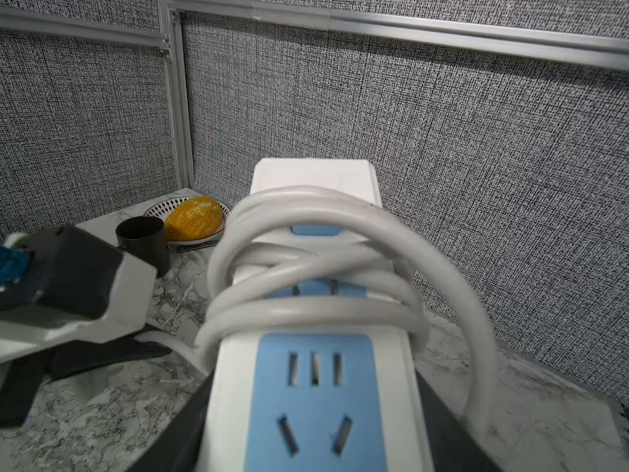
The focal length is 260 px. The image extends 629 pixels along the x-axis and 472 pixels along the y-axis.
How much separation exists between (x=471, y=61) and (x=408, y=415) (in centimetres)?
51.3

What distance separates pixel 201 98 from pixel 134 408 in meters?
0.725

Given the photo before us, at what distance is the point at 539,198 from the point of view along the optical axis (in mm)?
410

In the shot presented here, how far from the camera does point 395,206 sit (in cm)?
54.3

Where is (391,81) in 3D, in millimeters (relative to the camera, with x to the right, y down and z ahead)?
(144, -270, 486)

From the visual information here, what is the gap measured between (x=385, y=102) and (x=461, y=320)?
0.512 m

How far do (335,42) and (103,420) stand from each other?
68.7 centimetres

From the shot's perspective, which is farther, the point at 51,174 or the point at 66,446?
the point at 51,174

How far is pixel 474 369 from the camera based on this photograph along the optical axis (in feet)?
0.246

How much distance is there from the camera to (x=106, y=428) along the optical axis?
0.345m

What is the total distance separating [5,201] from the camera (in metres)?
0.580

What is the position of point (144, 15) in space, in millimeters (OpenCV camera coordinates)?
(-429, -520, 652)

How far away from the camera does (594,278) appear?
0.402m

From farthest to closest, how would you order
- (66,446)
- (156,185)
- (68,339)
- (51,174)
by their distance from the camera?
(156,185) → (51,174) → (66,446) → (68,339)

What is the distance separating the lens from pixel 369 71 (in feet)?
1.643

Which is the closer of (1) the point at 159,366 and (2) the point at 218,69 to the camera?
(1) the point at 159,366

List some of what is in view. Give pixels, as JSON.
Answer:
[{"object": "white cord", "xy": [315, 311]}]

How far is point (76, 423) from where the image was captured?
0.345 m
